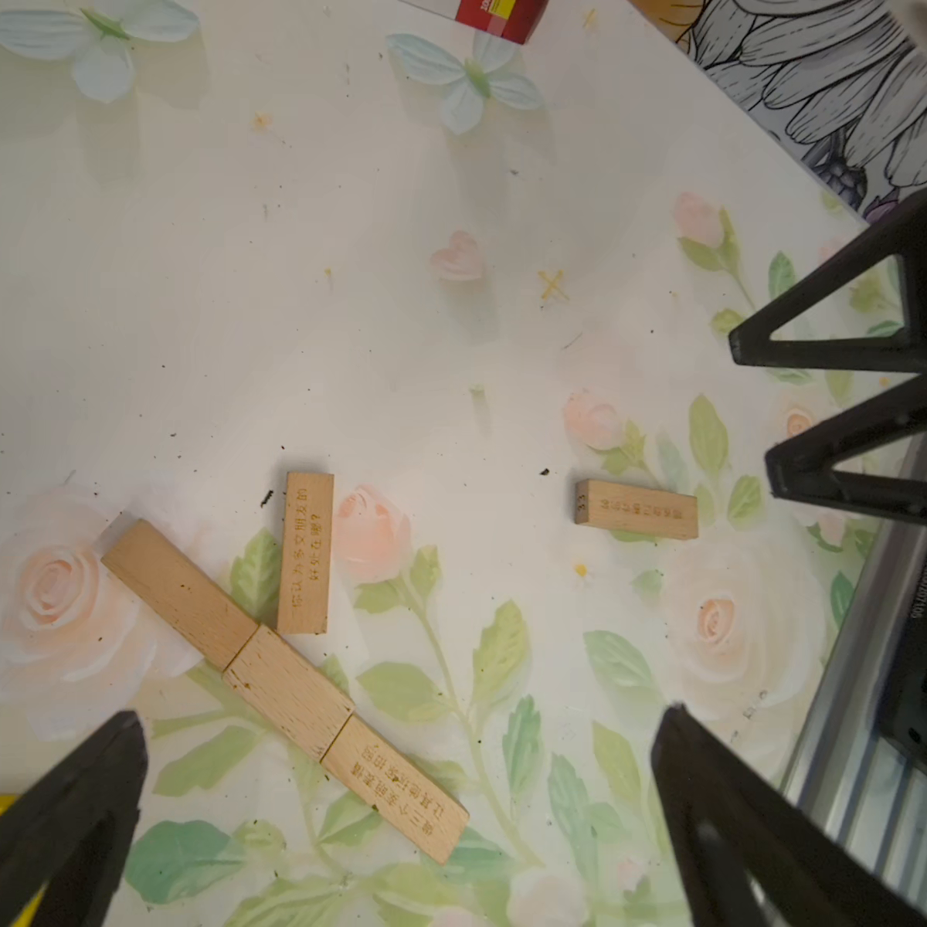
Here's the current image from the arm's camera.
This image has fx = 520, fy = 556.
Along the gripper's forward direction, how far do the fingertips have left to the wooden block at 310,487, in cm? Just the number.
17.1
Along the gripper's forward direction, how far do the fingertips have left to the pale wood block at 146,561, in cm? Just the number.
13.4
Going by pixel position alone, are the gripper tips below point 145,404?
yes
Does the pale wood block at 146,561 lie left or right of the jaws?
left
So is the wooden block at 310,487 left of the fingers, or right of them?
left
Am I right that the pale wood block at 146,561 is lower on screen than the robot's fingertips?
no
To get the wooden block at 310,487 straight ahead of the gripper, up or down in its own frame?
down
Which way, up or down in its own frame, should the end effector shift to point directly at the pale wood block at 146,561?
down
